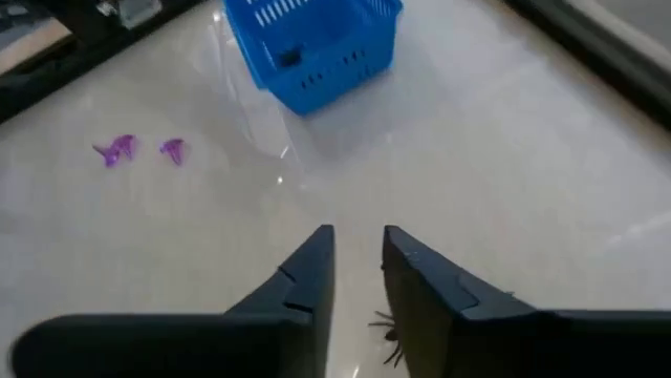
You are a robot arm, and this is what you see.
| measured depth of pixel 522,197 (centimetres) | 21 |
| depth at pixel 286,196 (centimetres) | 26 |
| pixel 452,97 depth from viewpoint (centimetres) | 25 |
| pixel 319,258 depth value (centimetres) | 8 |
